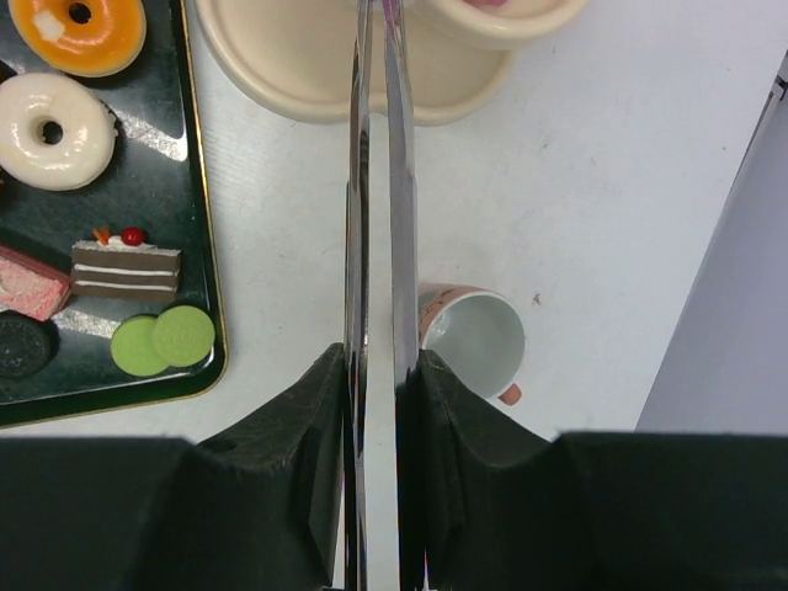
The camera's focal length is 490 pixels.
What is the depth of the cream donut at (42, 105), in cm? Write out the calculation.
Physical span ≈ 6.8 cm
Edge pixels: (58, 75), (58, 190)
Apparent span = 190 − 75 = 115 px
Depth = focal length × physical span / apparent span = 490 × 6.8 / 115 = 29.0 cm
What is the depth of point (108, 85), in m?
0.32
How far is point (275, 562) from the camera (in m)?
0.06
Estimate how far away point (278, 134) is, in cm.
36.3
